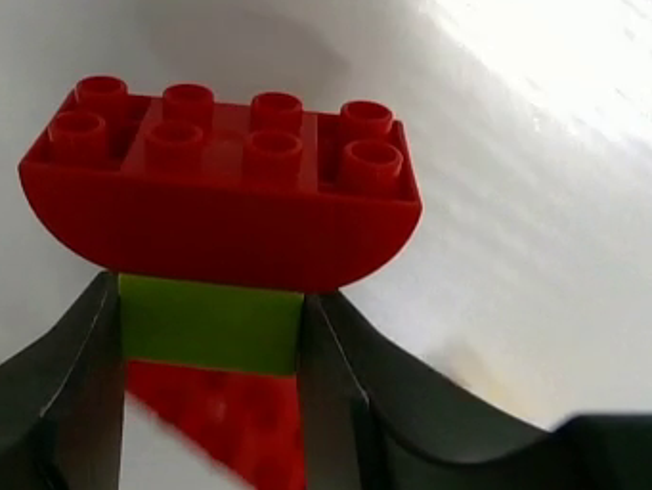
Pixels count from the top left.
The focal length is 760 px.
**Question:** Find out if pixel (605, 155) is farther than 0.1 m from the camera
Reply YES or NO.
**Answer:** YES.

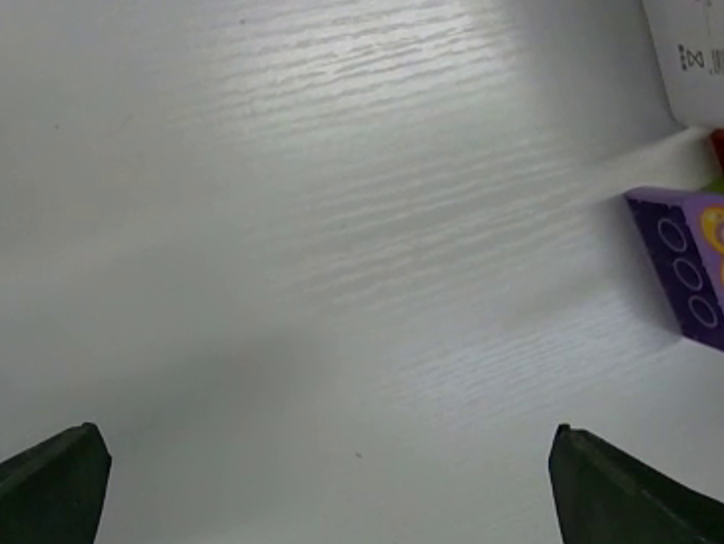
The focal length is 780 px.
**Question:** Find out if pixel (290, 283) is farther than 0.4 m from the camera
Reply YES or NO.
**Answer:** NO.

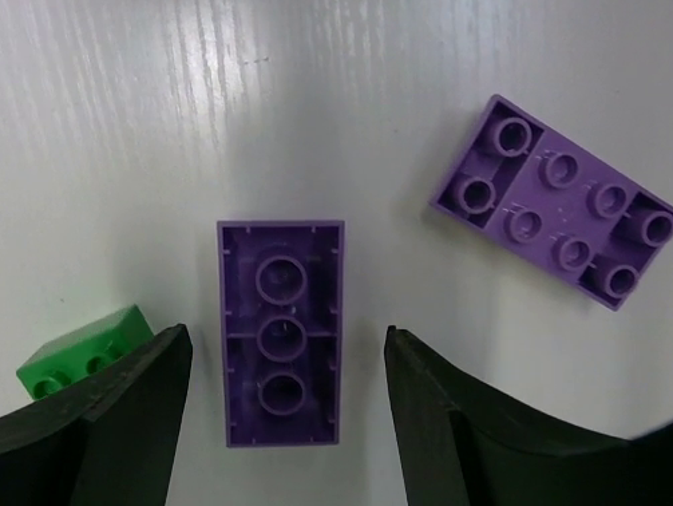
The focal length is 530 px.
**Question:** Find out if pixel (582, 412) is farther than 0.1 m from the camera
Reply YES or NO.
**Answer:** YES.

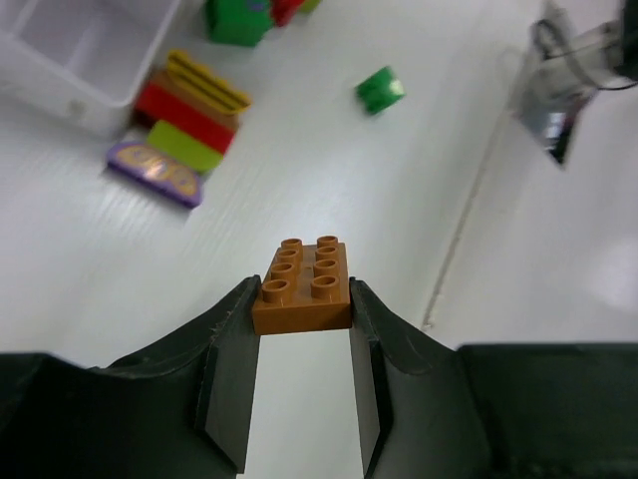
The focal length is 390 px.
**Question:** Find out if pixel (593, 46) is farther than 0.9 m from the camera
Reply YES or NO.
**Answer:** NO.

